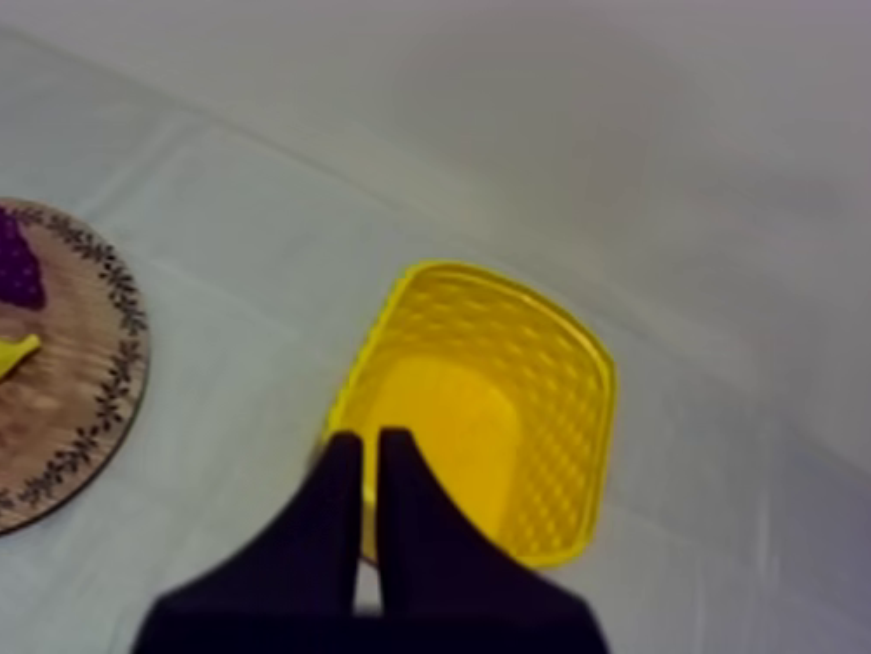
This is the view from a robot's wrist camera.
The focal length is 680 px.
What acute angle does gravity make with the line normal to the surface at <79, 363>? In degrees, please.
~14°.
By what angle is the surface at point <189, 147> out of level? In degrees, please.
~0°.
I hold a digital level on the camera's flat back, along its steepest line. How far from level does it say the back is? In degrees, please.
~41°.
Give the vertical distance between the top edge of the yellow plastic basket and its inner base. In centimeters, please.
~10.2 centimeters.
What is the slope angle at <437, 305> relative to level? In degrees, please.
~84°.
